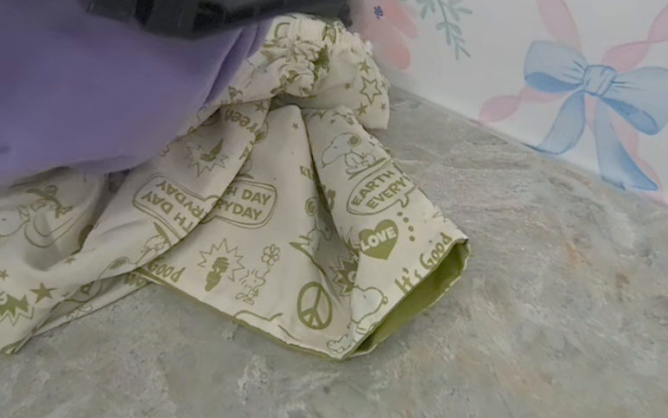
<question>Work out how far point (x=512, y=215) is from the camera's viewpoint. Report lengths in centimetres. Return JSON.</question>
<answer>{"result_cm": 50.8}</answer>
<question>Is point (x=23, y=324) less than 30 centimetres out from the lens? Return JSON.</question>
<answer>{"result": false}</answer>
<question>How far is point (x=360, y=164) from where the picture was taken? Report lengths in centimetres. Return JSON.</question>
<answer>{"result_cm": 43.5}</answer>
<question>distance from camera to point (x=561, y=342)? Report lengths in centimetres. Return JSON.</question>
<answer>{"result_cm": 42.0}</answer>
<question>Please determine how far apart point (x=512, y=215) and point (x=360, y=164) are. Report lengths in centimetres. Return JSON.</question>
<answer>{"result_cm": 16.1}</answer>
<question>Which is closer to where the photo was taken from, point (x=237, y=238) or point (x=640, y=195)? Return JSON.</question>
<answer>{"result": "point (x=237, y=238)"}</answer>
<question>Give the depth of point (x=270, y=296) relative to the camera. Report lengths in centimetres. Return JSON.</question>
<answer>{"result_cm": 40.9}</answer>
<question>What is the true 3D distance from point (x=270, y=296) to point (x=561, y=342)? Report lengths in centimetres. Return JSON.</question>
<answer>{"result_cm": 21.3}</answer>
